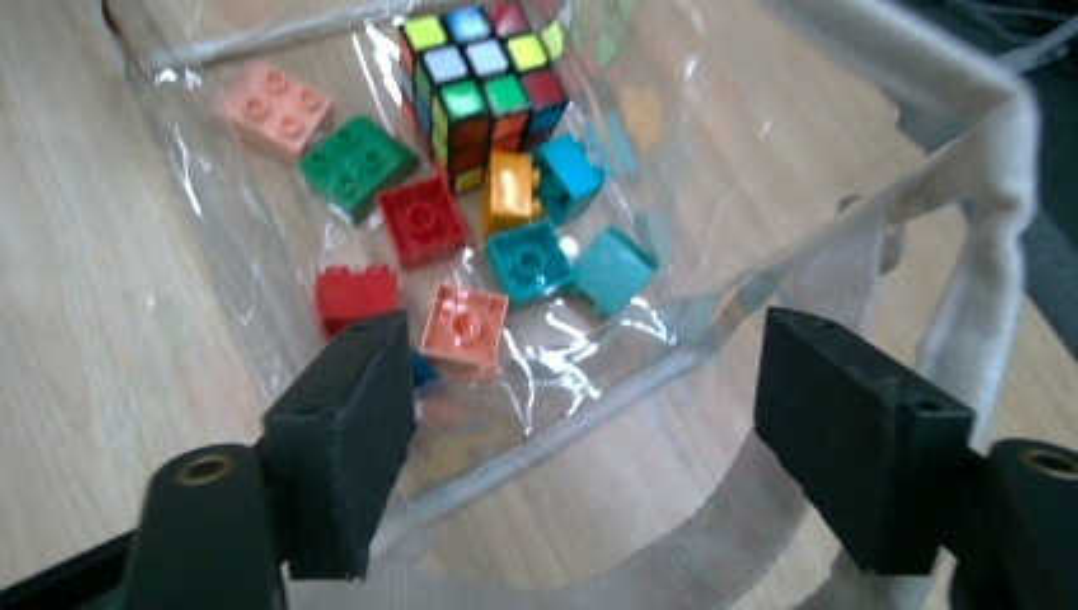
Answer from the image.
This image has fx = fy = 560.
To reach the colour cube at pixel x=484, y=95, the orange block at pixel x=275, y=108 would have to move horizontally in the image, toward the right.
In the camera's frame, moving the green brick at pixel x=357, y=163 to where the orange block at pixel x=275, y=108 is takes 1.4 inches left, 1.0 inches up and 0.1 inches back.
